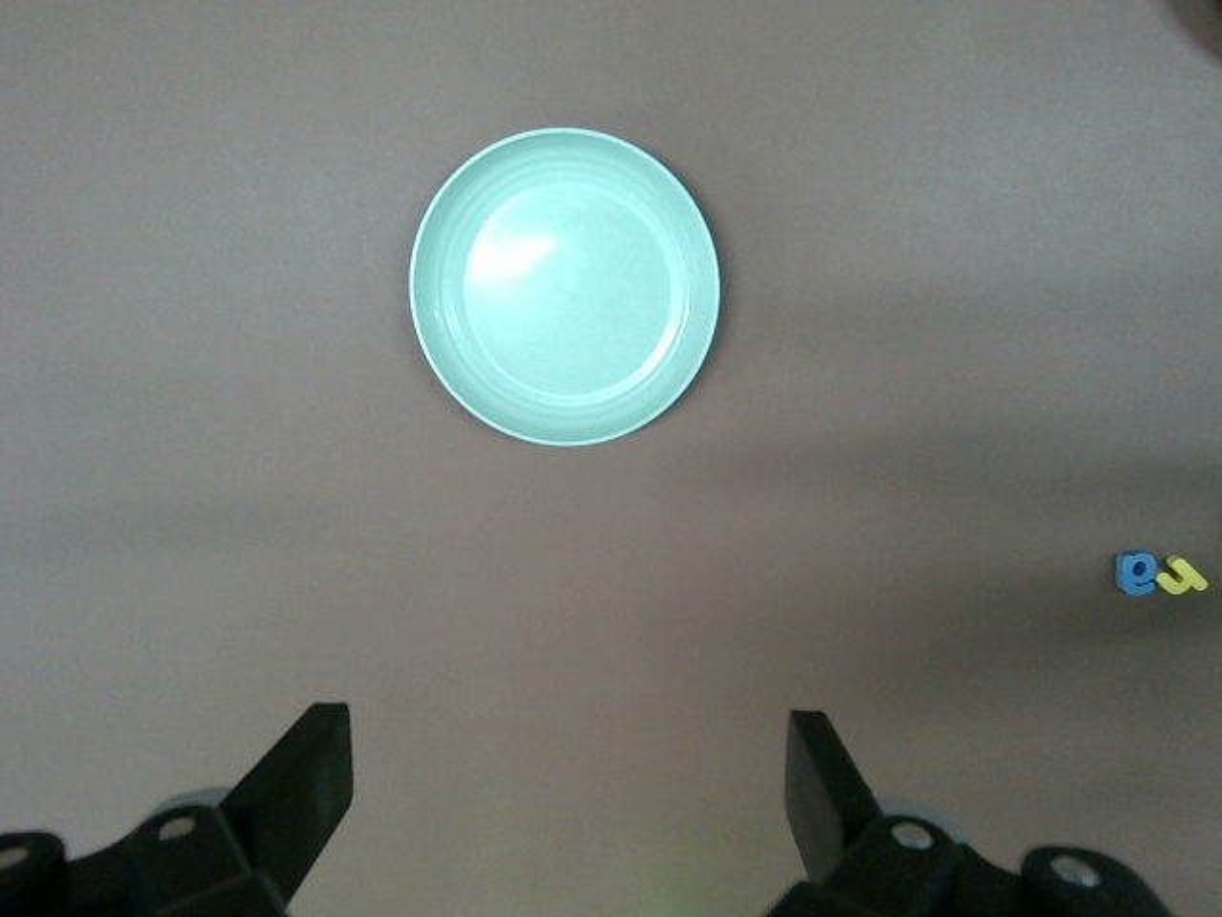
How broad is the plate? 7.8 inches.
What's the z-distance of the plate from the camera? 19.5 inches.
